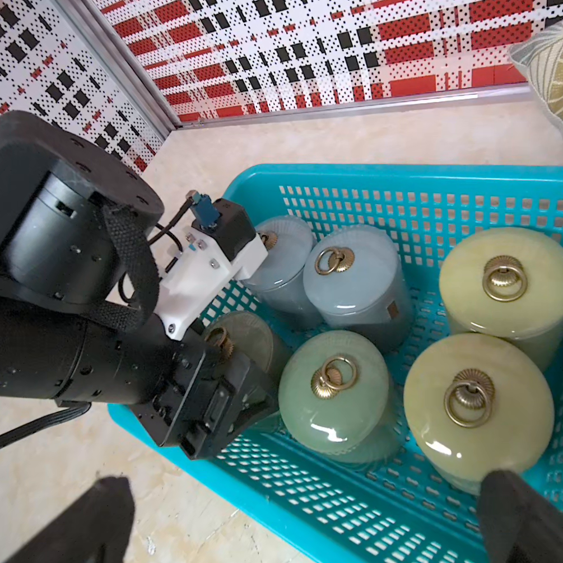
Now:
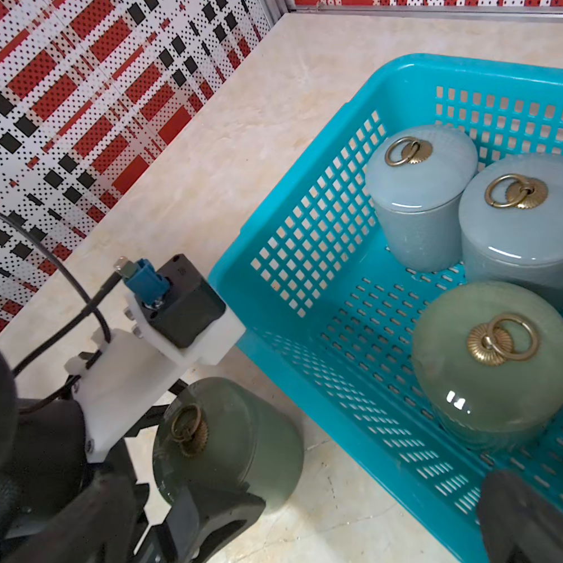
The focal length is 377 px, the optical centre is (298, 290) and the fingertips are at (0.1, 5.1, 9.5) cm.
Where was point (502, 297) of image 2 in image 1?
[332, 343]
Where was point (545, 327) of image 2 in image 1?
[361, 358]
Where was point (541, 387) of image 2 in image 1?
[367, 404]
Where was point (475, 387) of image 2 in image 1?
[327, 419]
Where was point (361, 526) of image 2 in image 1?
out of view
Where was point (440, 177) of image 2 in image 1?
[289, 256]
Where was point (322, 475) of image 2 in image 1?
[246, 535]
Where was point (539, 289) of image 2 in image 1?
[370, 327]
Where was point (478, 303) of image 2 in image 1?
[316, 352]
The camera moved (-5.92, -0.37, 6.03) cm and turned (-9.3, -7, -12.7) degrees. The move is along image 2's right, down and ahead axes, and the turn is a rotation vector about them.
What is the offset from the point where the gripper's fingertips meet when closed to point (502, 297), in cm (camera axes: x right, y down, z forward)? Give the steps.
Match in image 1: (332, 343)
Lens distortion: small
With the camera's turn undone = (332, 343) rotated by (9.3, 7, 12.7) degrees = (372, 294)
Shift in x = 372 - 502 = -130 px
Pixels from centre = 372 - 298 = 74 px
Depth = (focal length * move right - pixels from centre * move ahead) / shift = (377 * (-5.92) - 74 * 6.03) / (-130) = (-2231.84 - 446.22) / (-130) = -2678.06 / (-130) = 20.6 cm
Right of the camera = (x - centre x) * depth / focal length = (502 - 298) * 20.6 / 377 = 11.1 cm
Down from the camera = (y - centre y) * depth / focal length = (297 - 290) * 20.6 / 377 = 0.4 cm
From the fingertips = (right, down, depth) - fingertips = (11.1, 0.4, 20.6) - (0.1, 5.1, 9.5) = (11.0, -4.7, 11.1) cm
Would the fingertips close on that exact spot? no
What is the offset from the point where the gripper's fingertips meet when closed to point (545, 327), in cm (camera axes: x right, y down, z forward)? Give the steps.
Match in image 1: (361, 358)
Lens distortion: small
With the camera's turn undone = (361, 358) rotated by (9.3, 7, 12.7) degrees = (398, 315)
Shift in x = 398 - 545 = -147 px
Pixels from centre = 398 - 298 = 100 px
Depth = (focal length * move right - pixels from centre * move ahead) / shift = (377 * (-5.92) - 100 * 6.03) / (-147) = (-2231.84 - 603) / (-147) = -2834.84 / (-147) = 19.3 cm
Right of the camera = (x - centre x) * depth / focal length = (545 - 298) * 19.3 / 377 = 12.6 cm
Down from the camera = (y - centre y) * depth / focal length = (327 - 290) * 19.3 / 377 = 1.9 cm
From the fingertips = (right, down, depth) - fingertips = (12.6, 1.9, 19.3) - (0.1, 5.1, 9.5) = (12.5, -3.2, 9.8) cm
Would the fingertips close on that exact spot? no
